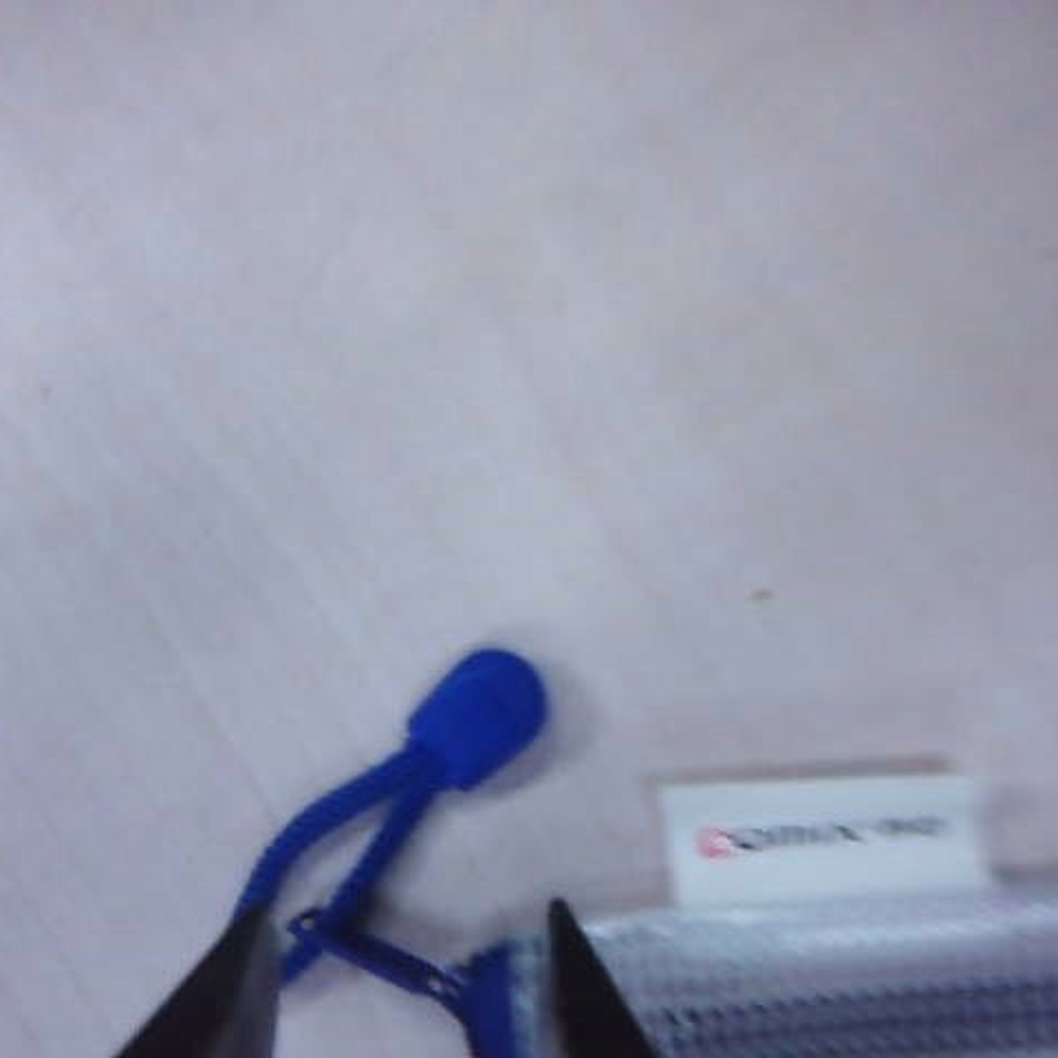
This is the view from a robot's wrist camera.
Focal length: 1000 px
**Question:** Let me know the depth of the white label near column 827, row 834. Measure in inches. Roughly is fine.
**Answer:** The depth is 5 in.

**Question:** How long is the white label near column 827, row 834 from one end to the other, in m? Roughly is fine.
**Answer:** Estimated 0.04 m.

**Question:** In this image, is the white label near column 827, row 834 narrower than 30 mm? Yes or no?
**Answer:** Yes.

